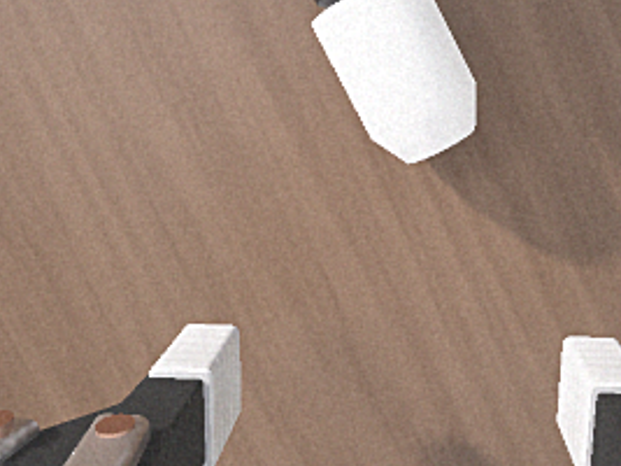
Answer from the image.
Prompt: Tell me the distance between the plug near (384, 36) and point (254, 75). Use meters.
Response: 0.035 meters

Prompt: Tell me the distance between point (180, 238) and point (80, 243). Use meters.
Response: 0.021 meters

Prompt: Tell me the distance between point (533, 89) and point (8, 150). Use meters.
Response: 0.107 meters

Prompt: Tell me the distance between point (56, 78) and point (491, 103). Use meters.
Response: 0.087 meters

